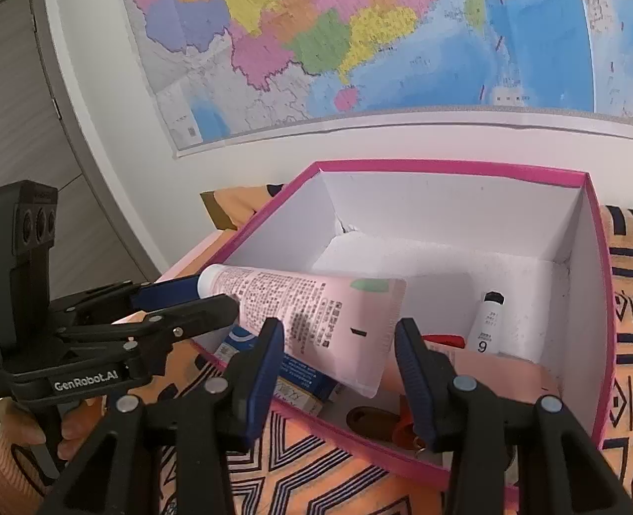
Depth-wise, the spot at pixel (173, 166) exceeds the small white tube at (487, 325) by 50.0 cm.
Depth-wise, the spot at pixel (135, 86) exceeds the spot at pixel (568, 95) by 41.2 cm.
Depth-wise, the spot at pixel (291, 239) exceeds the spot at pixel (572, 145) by 13.6 cm.
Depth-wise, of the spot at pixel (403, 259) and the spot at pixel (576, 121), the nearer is the spot at pixel (576, 121).
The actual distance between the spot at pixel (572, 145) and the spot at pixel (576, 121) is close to 2.5 cm.
